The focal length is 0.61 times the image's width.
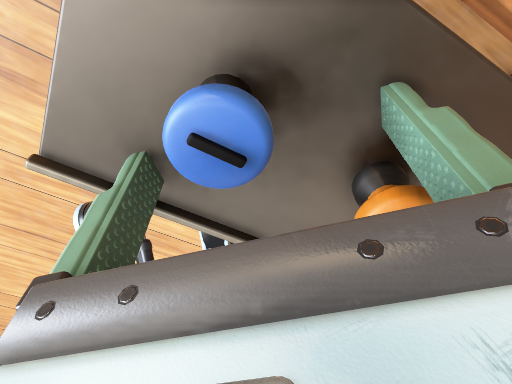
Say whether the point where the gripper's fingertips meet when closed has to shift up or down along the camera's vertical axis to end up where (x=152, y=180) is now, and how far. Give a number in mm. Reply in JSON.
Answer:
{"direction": "down", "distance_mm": 20}

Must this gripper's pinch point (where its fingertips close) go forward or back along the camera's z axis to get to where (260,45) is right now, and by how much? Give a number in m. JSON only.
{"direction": "back", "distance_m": 0.026}

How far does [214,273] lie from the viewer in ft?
0.213

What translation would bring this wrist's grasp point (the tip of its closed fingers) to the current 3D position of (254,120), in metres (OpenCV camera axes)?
(-0.003, 0.002, -0.046)

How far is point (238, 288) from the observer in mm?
60

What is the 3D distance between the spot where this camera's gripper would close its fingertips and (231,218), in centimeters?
5.5

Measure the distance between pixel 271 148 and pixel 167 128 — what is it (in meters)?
0.037

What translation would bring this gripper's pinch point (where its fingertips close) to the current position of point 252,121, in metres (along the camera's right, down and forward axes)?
(-0.004, 0.002, -0.046)

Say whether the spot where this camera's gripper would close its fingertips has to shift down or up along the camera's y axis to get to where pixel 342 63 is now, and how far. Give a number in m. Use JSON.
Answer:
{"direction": "up", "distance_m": 0.027}

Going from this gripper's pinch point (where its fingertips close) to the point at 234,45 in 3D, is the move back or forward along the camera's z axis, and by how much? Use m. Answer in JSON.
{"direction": "back", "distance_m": 0.026}

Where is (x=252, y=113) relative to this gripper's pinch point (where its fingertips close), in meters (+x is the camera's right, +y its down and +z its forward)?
(-0.004, 0.000, -0.047)

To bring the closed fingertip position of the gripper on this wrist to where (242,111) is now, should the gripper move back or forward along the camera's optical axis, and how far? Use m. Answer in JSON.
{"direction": "back", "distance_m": 0.048}

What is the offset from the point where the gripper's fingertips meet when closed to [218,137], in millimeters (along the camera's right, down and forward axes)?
(-16, 7, -42)

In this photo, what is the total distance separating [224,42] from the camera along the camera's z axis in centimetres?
12.4

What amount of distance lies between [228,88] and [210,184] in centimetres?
3.7

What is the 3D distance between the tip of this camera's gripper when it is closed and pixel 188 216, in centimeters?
6.1

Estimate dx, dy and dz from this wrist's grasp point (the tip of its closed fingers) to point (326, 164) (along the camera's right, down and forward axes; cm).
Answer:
(3.3, 1.2, 1.0)

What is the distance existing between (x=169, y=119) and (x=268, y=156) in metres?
0.036

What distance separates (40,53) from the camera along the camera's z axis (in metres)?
0.865

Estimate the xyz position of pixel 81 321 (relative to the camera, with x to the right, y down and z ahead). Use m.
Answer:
(-0.036, 0.027, 0.065)
